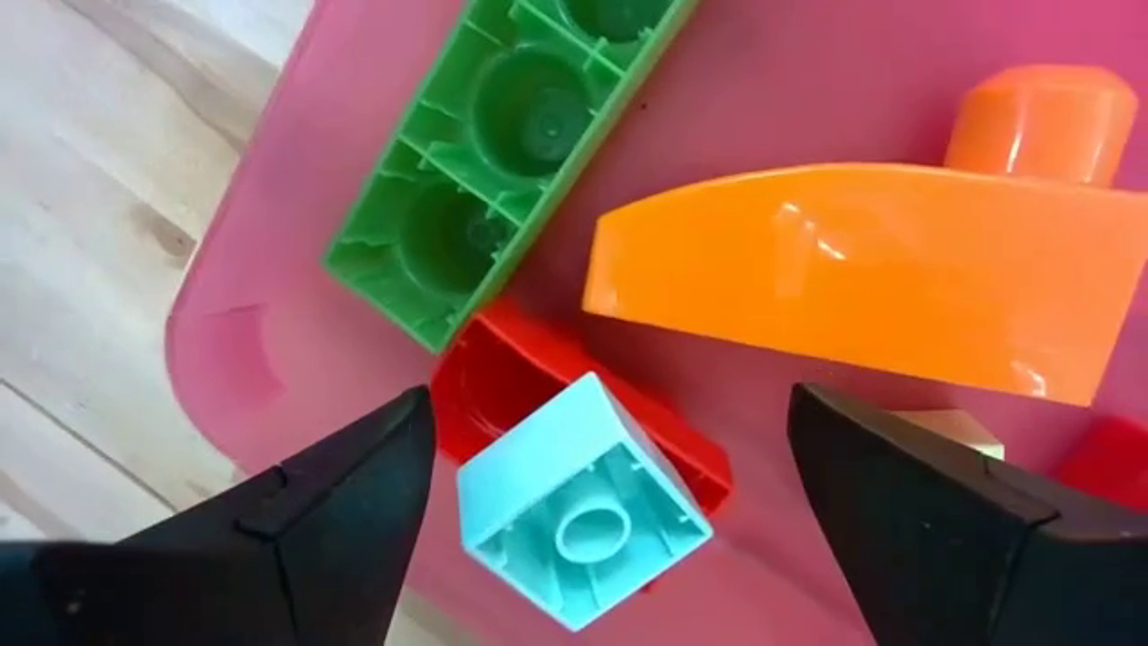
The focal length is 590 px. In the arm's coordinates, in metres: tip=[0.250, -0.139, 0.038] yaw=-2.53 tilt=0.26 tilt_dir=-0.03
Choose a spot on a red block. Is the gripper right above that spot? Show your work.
Red block: at (494, 388)
Where the gripper would land: (627, 419)
Error right in the picture: about -0.029 m
Error up in the picture: about 0.002 m
Picture right, in the arm's axes = (cos(yaw), sin(yaw)) = (cos(-2.53), sin(-2.53)) = (-0.819, -0.574)
Picture up, in the arm's axes = (-sin(yaw), cos(yaw)) = (0.574, -0.819)
Move = error right * picture right + error up * picture up = -0.029 * (-0.819, -0.574) + 0.002 * (0.574, -0.819) = (0.025, 0.015) m
Target = tip + move = (0.250, -0.139) + (0.025, 0.015) = (0.275, -0.124) m
Distance to move = sqrt(0.025^2 + 0.015^2) = 0.029 m
Lined up (within 0.02 m)? 0.029 >= 0.02, so no
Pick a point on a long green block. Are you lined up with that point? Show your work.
Long green block: at (503, 153)
Where the gripper would land: (627, 419)
Error right in the picture: about -0.029 m
Error up in the picture: about 0.050 m
Picture right, in the arm's axes = (cos(yaw), sin(yaw)) = (cos(-2.53), sin(-2.53)) = (-0.819, -0.574)
Picture up, in the arm's axes = (-sin(yaw), cos(yaw)) = (0.574, -0.819)
Move = error right * picture right + error up * picture up = -0.029 * (-0.819, -0.574) + 0.050 * (0.574, -0.819) = (0.052, -0.024) m
Target = tip + move = (0.250, -0.139) + (0.052, -0.024) = (0.302, -0.163) m
Distance to move = sqrt(0.052^2 + (-0.024)^2) = 0.057 m
Lined up (within 0.02 m)? 0.057 >= 0.02, so no
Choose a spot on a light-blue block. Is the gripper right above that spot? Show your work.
Light-blue block: at (583, 503)
Where the gripper would land: (627, 419)
Error right in the picture: about -0.005 m
Error up in the picture: about -0.007 m
Picture right, in the arm's axes = (cos(yaw), sin(yaw)) = (cos(-2.53), sin(-2.53)) = (-0.819, -0.574)
Picture up, in the arm's axes = (-sin(yaw), cos(yaw)) = (0.574, -0.819)
Move = error right * picture right + error up * picture up = -0.005 * (-0.819, -0.574) + (-0.007) * (0.574, -0.819) = (0.000, 0.009) m
Target = tip + move = (0.250, -0.139) + (0.000, 0.009) = (0.250, -0.130) m
Distance to move = sqrt(0.000^2 + 0.009^2) = 0.009 m
Lined up (within 0.02 m)? 0.009 < 0.02, so yes
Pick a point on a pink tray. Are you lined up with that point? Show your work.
Pink tray: at (269, 214)
Where the gripper would land: (627, 419)
Error right in the picture: about -0.105 m
Error up in the picture: about 0.037 m
Picture right, in the arm's axes = (cos(yaw), sin(yaw)) = (cos(-2.53), sin(-2.53)) = (-0.819, -0.574)
Picture up, in the arm's axes = (-sin(yaw), cos(yaw)) = (0.574, -0.819)
Move = error right * picture right + error up * picture up = -0.105 * (-0.819, -0.574) + 0.037 * (0.574, -0.819) = (0.107, 0.030) m
Target = tip + move = (0.250, -0.139) + (0.107, 0.030) = (0.357, -0.109) m
Distance to move = sqrt(0.107^2 + 0.030^2) = 0.111 m
Lined up (within 0.02 m)? 0.111 >= 0.02, so no
